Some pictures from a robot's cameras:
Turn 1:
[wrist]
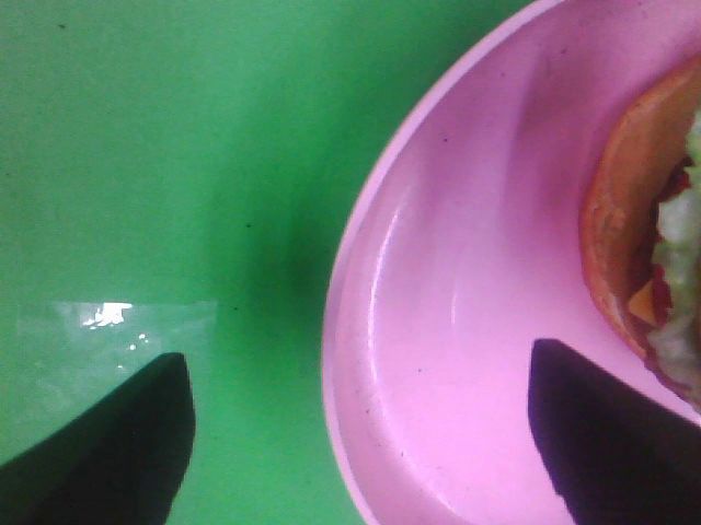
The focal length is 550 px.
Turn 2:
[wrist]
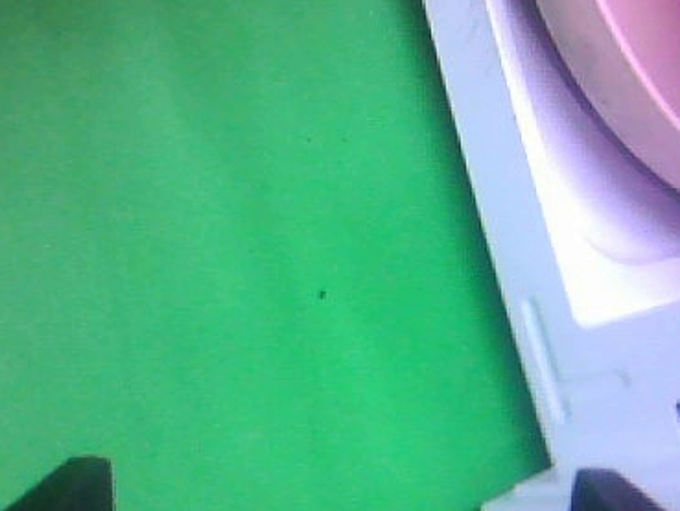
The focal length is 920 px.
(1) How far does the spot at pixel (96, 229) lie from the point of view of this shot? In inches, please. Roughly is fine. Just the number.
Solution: 10
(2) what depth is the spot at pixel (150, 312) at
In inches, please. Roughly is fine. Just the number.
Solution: 10
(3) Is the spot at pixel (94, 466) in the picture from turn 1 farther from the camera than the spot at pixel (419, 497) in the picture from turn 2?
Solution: no
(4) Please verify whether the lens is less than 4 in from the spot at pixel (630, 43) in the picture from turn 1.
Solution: no
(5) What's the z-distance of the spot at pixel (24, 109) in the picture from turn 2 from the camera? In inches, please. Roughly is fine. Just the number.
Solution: 10
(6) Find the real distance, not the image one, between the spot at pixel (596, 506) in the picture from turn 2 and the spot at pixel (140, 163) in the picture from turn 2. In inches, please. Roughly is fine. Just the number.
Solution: 7
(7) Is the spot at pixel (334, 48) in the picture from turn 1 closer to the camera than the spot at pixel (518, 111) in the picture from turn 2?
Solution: yes
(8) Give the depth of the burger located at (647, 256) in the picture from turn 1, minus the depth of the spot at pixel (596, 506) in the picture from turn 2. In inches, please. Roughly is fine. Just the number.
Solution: 1
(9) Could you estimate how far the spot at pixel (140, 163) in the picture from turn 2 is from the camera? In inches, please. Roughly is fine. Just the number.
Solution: 10
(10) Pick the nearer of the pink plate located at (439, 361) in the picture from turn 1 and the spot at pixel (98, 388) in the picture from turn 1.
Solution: spot at pixel (98, 388) in the picture from turn 1
